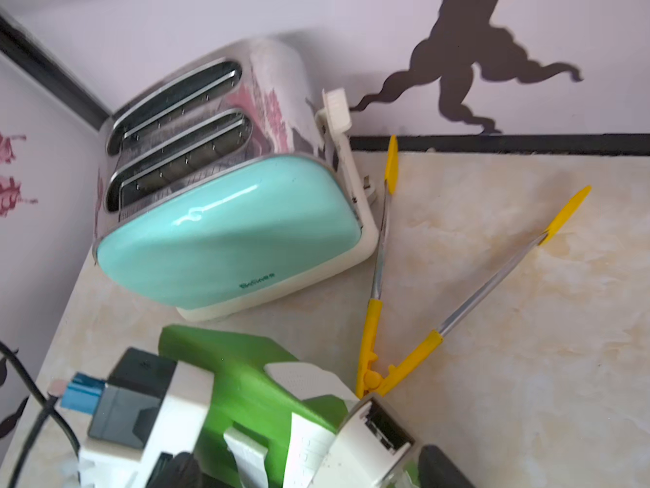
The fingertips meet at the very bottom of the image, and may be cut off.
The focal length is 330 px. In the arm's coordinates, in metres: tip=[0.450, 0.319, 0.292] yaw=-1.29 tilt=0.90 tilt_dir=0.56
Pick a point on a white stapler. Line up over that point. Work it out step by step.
White stapler: pixel (357, 472)
Spot straight below the gripper: (346, 458)
Gap right in the picture ≈ 0.003 m
Gap up in the picture ≈ -0.005 m
Picture right, in the arm's axes = (cos(yaw), sin(yaw)) = (cos(-1.29), sin(-1.29)) = (0.277, -0.961)
Picture up, in the arm's axes = (-sin(yaw), cos(yaw)) = (0.961, 0.277)
Move = gap right × picture right + gap up × picture up = 0.003 × (0.277, -0.961) + (-0.005) × (0.961, 0.277) = (-0.004, -0.004) m
New position = tip + move = (0.450, 0.319) + (-0.004, -0.004) = (0.446, 0.315) m
Length of the move = √((-0.004)² + (-0.004)²) = 0.006 m
Lined up before moving (within 0.02 m)? 0.006 < 0.02, so yes
